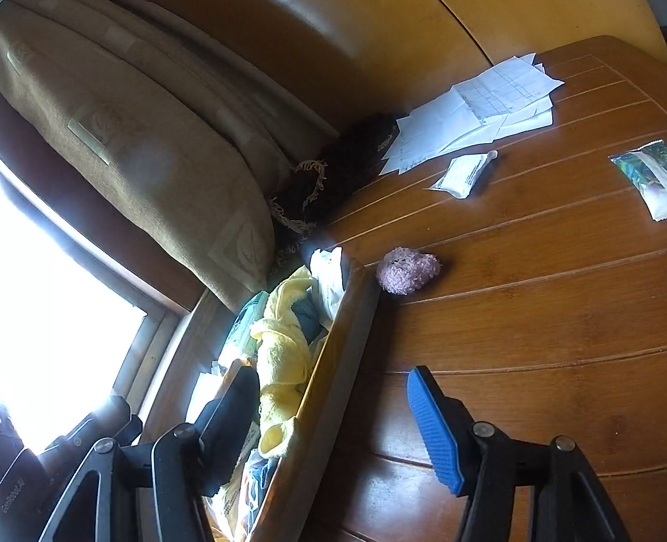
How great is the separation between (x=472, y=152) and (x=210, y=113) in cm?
44.1

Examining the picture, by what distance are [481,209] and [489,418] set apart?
0.619 ft

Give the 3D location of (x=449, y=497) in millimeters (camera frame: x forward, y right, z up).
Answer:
(124, 68, -129)

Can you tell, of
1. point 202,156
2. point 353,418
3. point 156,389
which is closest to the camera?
point 353,418

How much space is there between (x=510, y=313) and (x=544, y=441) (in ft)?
0.297

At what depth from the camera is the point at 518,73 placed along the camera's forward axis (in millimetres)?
332

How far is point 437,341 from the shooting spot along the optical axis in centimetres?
20.5

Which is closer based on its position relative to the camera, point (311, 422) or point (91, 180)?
point (311, 422)

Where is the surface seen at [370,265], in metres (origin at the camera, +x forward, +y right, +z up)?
(0.334, 0.042, 0.006)

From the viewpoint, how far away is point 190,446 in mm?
65

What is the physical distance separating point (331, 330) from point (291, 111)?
593 mm

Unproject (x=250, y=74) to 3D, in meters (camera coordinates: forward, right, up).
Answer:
(0.556, -0.190, 0.459)

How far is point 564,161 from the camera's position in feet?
0.648

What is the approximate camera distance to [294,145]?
653 mm

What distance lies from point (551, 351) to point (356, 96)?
0.621 m

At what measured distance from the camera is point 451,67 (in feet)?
1.453

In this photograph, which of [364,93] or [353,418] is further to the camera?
[364,93]

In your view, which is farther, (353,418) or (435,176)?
(435,176)

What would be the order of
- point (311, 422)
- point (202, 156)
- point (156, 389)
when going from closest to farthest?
point (311, 422)
point (156, 389)
point (202, 156)

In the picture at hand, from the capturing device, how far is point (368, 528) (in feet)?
0.459

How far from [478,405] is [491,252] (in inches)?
4.84

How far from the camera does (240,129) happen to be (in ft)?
1.594

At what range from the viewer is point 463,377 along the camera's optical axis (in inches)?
6.75
